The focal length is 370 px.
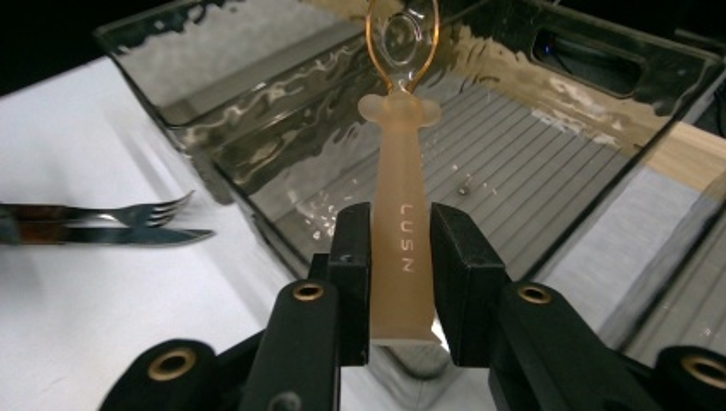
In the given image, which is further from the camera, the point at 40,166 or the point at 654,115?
the point at 40,166

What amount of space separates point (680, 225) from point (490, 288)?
24.3cm

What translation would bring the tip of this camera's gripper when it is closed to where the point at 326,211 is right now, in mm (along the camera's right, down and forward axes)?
(-34, -2, 149)

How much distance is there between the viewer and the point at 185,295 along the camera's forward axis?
23.1 centimetres

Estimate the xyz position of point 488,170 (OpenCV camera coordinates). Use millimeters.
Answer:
(93, -26, 274)

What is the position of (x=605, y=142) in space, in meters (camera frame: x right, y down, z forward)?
(0.185, -0.048, 0.283)

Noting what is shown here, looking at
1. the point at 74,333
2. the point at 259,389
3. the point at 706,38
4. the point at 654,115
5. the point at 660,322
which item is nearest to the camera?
the point at 259,389

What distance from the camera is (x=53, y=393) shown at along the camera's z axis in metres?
0.202

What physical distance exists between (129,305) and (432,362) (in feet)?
0.654

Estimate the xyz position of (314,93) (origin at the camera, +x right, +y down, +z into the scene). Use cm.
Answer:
(-3.4, -7.9, 26.0)

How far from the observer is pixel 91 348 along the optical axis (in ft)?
0.706

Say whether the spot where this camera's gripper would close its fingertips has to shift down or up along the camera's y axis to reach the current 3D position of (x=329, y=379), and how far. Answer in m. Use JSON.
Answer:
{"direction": "down", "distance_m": 0.016}

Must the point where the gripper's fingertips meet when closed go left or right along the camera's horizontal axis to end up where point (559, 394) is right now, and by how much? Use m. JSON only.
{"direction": "right", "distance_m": 0.016}

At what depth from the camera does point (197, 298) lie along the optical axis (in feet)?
0.752

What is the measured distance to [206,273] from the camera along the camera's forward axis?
0.240 metres

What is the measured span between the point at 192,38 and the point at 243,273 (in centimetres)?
22.6

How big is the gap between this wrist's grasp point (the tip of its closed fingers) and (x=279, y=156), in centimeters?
13.3

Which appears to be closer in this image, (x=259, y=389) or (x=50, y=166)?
(x=259, y=389)

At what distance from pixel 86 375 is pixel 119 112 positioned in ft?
0.810

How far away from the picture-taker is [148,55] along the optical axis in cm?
31.4

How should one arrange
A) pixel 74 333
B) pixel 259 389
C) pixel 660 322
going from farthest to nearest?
pixel 74 333 > pixel 660 322 > pixel 259 389

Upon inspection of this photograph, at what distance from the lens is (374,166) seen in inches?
11.12

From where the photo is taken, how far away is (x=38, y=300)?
0.778 feet

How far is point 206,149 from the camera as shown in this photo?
0.758ft

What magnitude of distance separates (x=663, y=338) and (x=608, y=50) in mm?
189

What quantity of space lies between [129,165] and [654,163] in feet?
1.339

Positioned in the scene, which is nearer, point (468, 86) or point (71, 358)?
point (71, 358)
